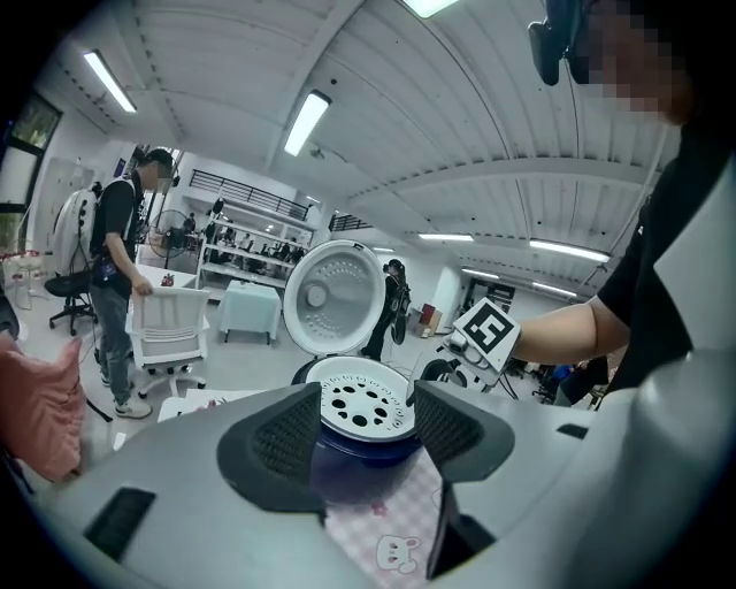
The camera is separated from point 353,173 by 2.7 m.
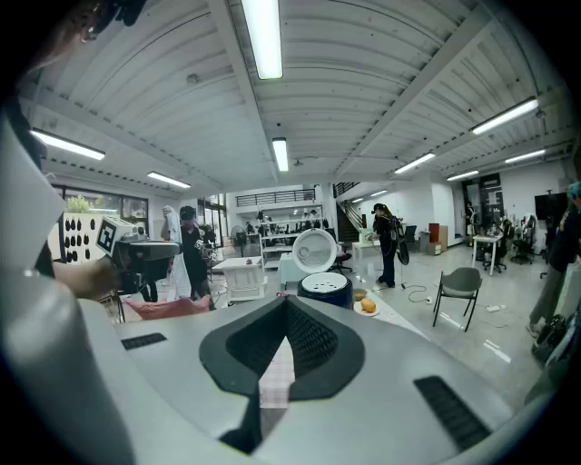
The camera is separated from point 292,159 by 2.7 m.
